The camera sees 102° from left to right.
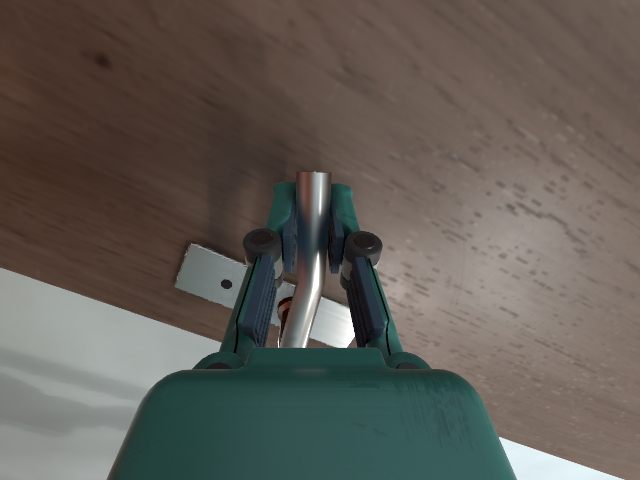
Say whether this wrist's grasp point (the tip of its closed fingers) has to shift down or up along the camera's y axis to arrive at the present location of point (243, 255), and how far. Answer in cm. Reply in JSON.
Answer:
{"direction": "down", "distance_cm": 2.4}

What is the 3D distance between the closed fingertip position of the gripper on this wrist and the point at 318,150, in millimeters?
55

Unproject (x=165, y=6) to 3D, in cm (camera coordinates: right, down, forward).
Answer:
(-8.1, -12.3, 13.6)

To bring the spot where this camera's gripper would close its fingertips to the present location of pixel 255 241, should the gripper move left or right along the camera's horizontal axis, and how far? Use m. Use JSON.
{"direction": "left", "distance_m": 0.021}

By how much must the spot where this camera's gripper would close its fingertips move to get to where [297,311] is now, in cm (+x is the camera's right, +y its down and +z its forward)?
(-0.8, 5.0, 0.0)

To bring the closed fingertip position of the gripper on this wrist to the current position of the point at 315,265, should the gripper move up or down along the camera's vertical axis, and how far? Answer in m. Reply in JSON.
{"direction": "down", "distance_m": 0.024}

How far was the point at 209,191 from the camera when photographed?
0.174m

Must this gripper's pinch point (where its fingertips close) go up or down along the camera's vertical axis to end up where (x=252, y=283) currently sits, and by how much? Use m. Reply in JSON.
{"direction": "down", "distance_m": 0.027}

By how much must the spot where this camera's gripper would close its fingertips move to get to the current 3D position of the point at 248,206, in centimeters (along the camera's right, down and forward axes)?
(-4.5, -1.1, 4.3)

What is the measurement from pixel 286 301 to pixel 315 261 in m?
0.085

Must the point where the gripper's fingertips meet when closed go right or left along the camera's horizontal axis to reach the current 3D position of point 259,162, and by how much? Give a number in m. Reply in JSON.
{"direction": "left", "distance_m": 0.035}

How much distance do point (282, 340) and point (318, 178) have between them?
94 millimetres

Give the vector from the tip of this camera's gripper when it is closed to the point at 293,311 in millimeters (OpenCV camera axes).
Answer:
(-10, 50, 2)

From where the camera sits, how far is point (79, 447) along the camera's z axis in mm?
675

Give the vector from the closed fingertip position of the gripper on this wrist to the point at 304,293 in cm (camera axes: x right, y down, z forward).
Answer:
(-0.4, 3.9, -0.5)

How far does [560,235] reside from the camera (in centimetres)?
19.8

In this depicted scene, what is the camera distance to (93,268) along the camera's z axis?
19.1 centimetres

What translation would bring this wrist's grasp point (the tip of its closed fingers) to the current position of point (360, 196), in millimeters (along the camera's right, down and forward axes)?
(32, -18, 44)

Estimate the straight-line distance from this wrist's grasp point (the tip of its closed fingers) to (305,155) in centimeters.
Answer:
5.4
